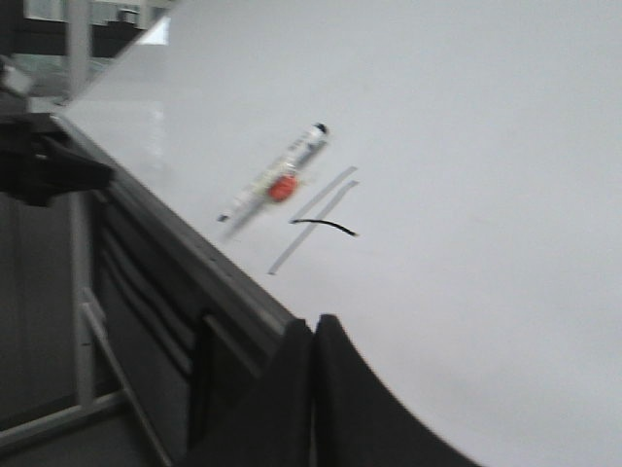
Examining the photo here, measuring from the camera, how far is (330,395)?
0.262 feet

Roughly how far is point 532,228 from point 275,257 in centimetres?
20.0

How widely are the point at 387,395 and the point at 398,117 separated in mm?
376

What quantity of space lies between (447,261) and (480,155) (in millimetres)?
92

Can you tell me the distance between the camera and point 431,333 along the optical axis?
29.9 cm

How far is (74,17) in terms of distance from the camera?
2.805 feet

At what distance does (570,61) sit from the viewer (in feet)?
1.200

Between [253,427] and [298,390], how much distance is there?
1.3 centimetres

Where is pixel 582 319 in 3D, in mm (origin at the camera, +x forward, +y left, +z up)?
(264, -147, -53)

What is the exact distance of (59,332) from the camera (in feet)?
3.728

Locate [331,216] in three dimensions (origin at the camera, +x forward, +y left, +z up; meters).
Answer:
(0.400, -0.014, 0.006)

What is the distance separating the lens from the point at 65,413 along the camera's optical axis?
1202 mm

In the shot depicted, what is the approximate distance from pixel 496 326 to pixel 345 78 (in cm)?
31.5

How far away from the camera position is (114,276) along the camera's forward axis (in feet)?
2.602

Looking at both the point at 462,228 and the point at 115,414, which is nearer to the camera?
the point at 462,228

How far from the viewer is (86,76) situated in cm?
89.8

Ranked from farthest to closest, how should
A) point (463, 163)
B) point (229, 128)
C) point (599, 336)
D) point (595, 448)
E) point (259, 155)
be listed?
point (229, 128)
point (259, 155)
point (463, 163)
point (599, 336)
point (595, 448)

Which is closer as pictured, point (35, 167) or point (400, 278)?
point (400, 278)

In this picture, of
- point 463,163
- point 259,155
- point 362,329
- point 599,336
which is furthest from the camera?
point 259,155

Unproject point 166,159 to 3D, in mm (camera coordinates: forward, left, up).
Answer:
(596, 185, 80)

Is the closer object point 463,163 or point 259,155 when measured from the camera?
point 463,163

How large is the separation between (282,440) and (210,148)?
522mm

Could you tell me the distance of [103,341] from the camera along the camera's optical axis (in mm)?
930
